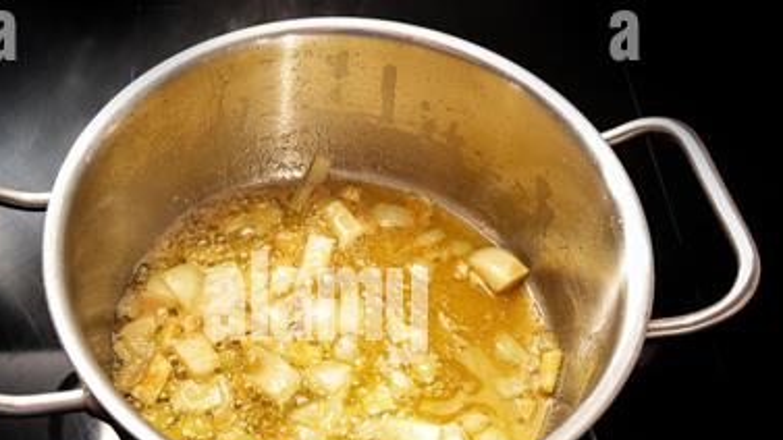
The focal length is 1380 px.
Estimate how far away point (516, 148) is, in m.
0.543
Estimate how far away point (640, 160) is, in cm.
60.4
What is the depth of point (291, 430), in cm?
51.1
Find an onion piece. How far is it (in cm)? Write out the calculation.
Position in the image: (497, 268)
Edges: (470, 256), (524, 279)
Apparent size = √((524 - 470)² + (279 - 256)²) = 59 px
Physical size ≈ 2.4 cm
Depth = focal length · physical size / apparent size = 1380 · 2.4 / 59 = 56.1 cm
